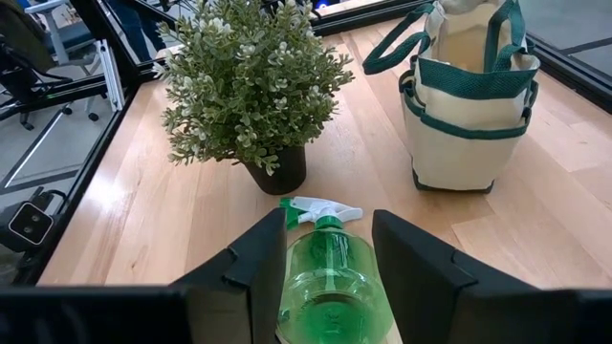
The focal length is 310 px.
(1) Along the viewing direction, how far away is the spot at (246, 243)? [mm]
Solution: 79mm
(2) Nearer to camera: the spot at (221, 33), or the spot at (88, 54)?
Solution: the spot at (221, 33)
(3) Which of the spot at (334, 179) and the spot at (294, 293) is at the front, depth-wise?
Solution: the spot at (294, 293)
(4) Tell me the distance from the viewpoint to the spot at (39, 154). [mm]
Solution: 2173mm
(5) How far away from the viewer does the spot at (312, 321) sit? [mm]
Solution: 213mm
